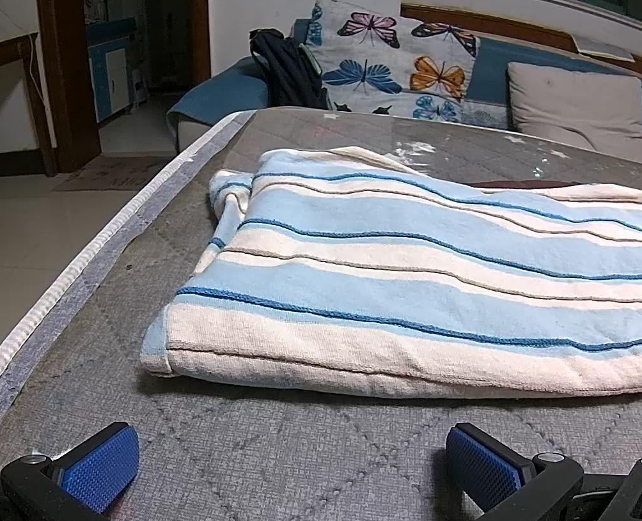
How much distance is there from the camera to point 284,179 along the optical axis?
0.877 ft

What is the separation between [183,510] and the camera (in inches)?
4.97

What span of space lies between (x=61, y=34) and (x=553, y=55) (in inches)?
86.30

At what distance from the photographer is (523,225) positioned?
266 millimetres

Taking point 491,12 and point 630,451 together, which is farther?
point 491,12

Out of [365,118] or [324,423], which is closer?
[324,423]

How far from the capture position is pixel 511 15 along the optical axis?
2066 millimetres

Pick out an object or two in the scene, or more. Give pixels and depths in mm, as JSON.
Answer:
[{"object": "grey quilted table cover", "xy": [295, 472], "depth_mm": 141}]

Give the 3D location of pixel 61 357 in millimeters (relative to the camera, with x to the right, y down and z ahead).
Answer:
(-111, 39, 180)

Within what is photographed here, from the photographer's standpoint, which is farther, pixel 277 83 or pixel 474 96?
pixel 474 96

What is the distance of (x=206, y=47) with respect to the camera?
1.875m

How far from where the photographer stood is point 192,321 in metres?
0.163

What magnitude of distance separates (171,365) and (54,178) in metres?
2.425

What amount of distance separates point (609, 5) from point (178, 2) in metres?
2.946

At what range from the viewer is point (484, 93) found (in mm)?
1706

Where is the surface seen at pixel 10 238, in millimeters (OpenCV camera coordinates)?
(-1231, -121, 1625)

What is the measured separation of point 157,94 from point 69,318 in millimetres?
3779

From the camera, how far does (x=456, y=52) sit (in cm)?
158.1
